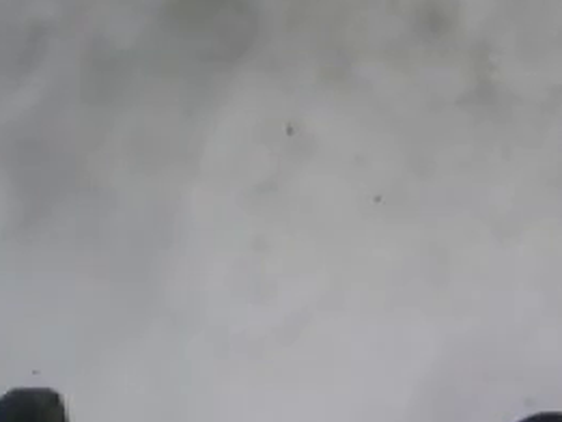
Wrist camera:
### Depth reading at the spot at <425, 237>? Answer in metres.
0.207

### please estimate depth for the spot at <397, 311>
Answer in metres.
0.201

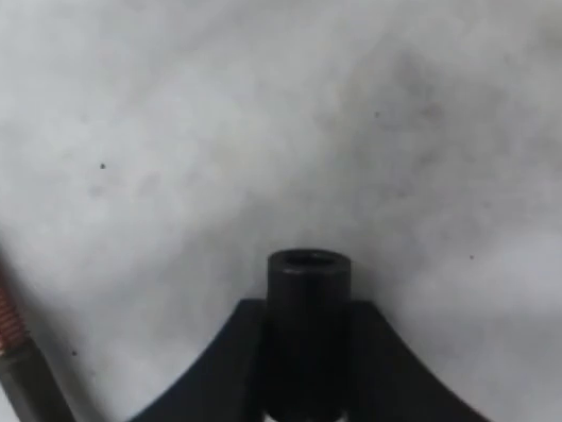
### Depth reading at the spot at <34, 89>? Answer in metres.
0.118

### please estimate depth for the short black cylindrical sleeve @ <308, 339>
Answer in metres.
0.103

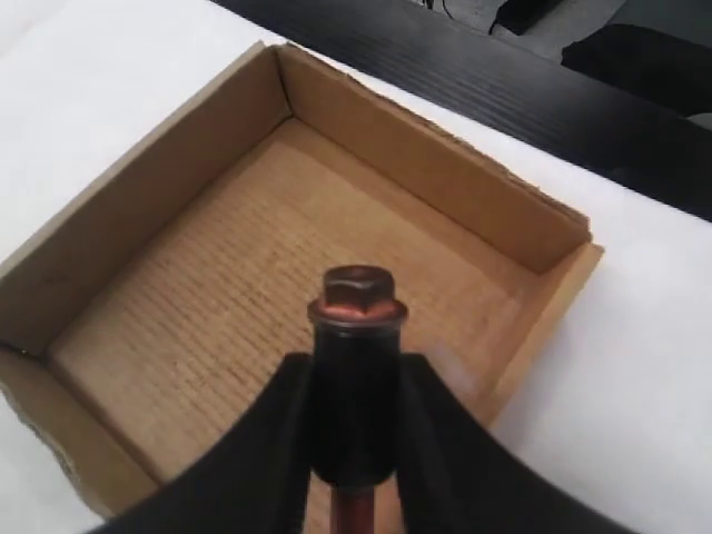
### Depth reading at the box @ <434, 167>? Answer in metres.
0.219

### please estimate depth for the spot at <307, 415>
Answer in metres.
0.101

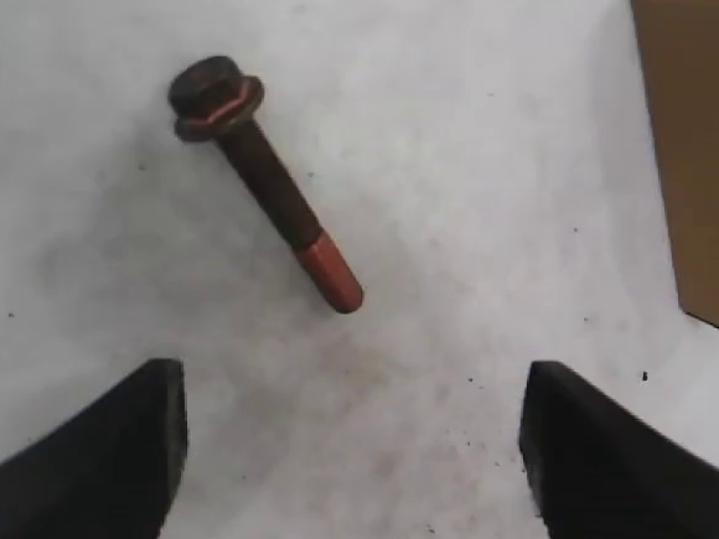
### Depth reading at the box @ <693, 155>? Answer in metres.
0.212

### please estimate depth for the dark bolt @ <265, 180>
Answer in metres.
0.134

